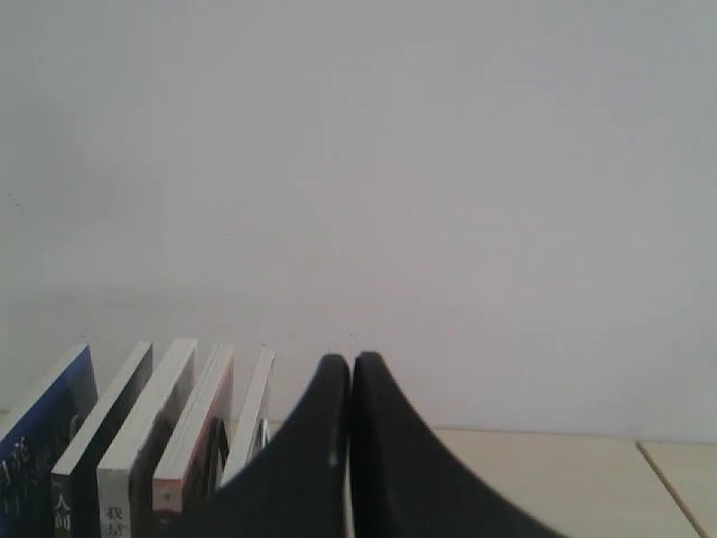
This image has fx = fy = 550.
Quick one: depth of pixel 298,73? 54.3 centimeters
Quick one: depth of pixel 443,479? 7.2 centimeters
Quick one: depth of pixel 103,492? 31.9 centimeters
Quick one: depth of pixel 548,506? 57.7 centimeters
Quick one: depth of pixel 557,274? 61.9 centimeters
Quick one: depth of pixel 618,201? 58.9 centimeters
